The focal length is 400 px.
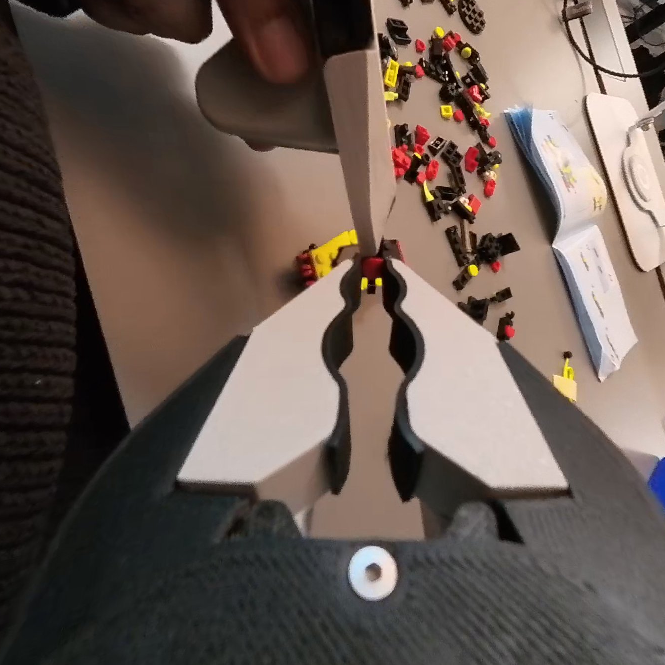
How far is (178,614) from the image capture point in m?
0.052

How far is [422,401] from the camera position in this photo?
3.09 inches

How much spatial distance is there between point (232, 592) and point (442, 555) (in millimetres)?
26

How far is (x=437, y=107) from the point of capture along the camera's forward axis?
0.279 meters

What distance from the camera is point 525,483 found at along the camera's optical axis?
6.3 centimetres

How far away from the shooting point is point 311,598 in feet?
0.169

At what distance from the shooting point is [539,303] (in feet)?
1.036

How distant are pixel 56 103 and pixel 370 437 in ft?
0.656

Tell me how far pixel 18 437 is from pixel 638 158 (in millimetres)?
624

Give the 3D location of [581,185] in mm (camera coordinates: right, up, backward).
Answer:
(237, 140, -342)

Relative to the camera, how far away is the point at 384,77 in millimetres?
246

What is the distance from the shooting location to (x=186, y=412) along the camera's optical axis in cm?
8.1

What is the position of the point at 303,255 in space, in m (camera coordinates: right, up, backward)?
(-0.012, 0.038, -0.189)

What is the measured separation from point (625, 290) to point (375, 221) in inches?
16.16

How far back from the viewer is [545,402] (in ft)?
0.248

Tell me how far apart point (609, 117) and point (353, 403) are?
50.9 centimetres

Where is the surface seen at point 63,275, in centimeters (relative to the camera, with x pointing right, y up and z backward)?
(-6.7, 1.6, -10.9)

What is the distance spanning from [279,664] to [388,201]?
0.402ft
